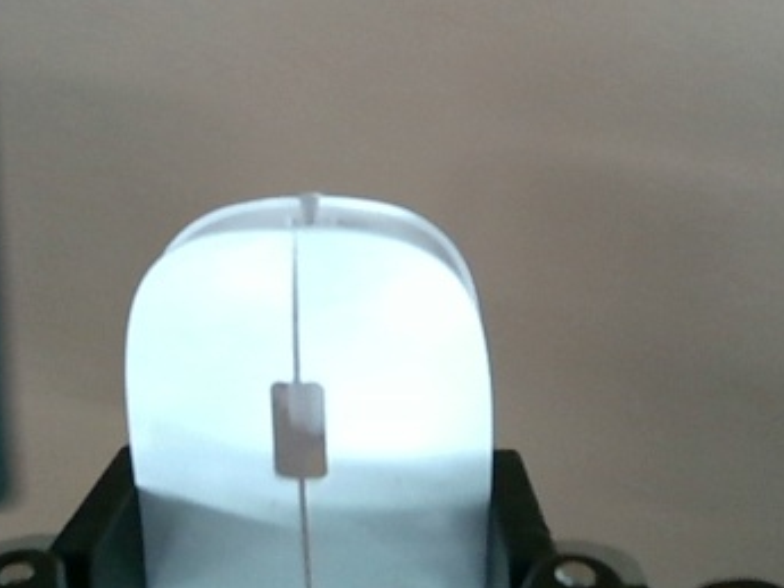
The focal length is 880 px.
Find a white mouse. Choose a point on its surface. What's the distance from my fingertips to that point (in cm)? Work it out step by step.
Where the fingertips would meet: at (317, 519), depth ≈ 16.4 cm
White mouse: at (307, 387), depth ≈ 13.0 cm
Forward = object depth - fingertip depth = 13.0 - 16.4 = -3.4 cm
Right of the fingertips ≈ 0.1 cm
Down from the fingertips ≈ -3.3 cm
Straight-line distance = sqrt(forward^2 + right^2 + down^2) = sqrt((-3.4)^2 + 0.1^2 + (-3.3)^2) = 4.7 cm
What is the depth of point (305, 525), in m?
0.135
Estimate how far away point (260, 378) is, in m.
0.130
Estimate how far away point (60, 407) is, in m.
0.330
